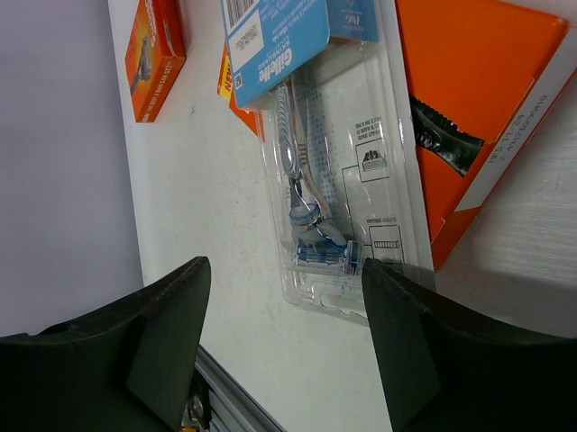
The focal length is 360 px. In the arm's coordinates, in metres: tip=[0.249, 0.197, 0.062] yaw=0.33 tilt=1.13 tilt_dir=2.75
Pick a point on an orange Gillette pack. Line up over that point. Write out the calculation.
Orange Gillette pack: pixel (155, 58)
Spot straight below the gripper: (328, 248)
Gap right in the picture ≈ -0.309 m
Gap up in the picture ≈ 0.131 m
Picture right, in the arm's axes = (cos(yaw), sin(yaw)) = (cos(0.33), sin(0.33)) = (0.946, 0.324)
Picture up, in the arm's axes = (-sin(yaw), cos(yaw)) = (-0.324, 0.946)
Move = gap right × picture right + gap up × picture up = -0.309 × (0.946, 0.324) + 0.131 × (-0.324, 0.946) = (-0.335, 0.024) m
New position = tip + move = (0.249, 0.197) + (-0.335, 0.024) = (-0.086, 0.221) m
Distance to move = √((-0.335)² + 0.024²) = 0.336 m
Already lined up (within 0.02 m)? 0.336 ≥ 0.02, so no
